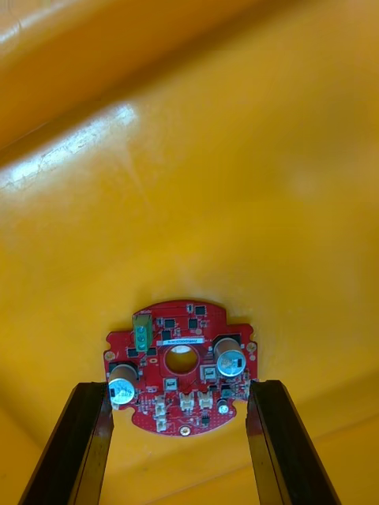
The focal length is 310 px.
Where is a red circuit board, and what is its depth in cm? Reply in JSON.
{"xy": [153, 368], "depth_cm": 18.5}
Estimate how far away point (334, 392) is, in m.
0.21
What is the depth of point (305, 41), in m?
0.14
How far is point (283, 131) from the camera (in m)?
0.15
